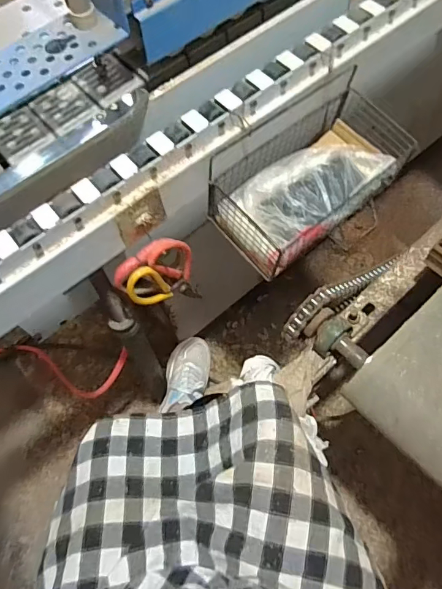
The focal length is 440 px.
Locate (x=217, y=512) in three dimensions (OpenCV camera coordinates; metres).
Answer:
(-0.004, 0.260, 0.524)

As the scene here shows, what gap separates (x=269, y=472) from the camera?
0.507 m

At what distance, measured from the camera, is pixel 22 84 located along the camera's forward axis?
45.6 centimetres

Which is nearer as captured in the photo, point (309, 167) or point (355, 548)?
point (355, 548)

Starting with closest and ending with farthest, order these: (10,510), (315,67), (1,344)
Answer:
(315,67)
(10,510)
(1,344)

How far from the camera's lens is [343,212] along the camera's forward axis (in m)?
0.613

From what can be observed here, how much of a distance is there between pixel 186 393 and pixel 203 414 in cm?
26.8

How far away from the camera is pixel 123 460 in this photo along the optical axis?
0.582 m

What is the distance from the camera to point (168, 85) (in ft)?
1.843

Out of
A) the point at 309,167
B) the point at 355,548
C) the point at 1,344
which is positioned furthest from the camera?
the point at 1,344

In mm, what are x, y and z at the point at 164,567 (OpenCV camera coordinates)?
(-67, 325, 521)

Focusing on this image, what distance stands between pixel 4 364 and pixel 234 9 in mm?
1172

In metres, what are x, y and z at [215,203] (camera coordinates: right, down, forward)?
(-0.007, -0.120, 0.590)

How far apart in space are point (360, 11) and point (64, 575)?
78.6 cm

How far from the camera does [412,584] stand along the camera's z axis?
1.094 metres

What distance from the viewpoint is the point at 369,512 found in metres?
1.159

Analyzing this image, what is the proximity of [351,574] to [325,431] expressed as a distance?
0.776m

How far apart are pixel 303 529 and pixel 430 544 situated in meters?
0.859

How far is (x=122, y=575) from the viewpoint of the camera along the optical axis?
49.1 cm

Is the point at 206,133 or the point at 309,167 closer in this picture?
the point at 206,133

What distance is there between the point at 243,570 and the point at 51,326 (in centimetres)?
46.7

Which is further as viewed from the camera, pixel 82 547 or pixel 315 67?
pixel 315 67

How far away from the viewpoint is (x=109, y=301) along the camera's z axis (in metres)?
0.648
